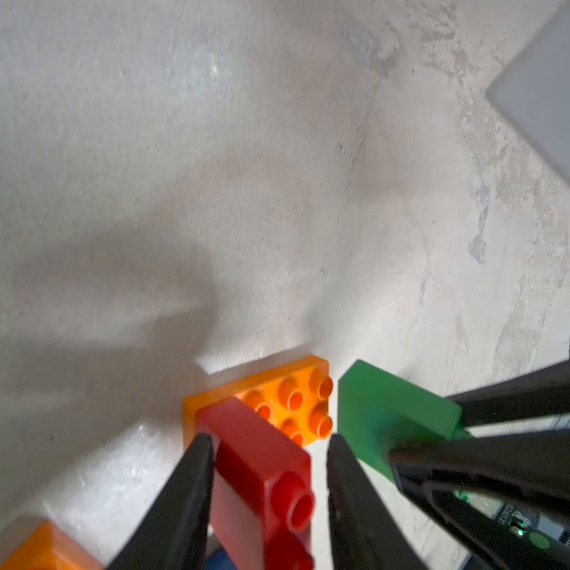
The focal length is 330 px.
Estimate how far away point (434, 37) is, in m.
0.189
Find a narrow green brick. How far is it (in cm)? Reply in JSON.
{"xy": [388, 413], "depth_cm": 11.4}
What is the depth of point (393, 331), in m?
0.182
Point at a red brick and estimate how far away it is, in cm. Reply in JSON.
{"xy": [261, 470], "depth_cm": 8.1}
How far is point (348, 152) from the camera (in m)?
0.150
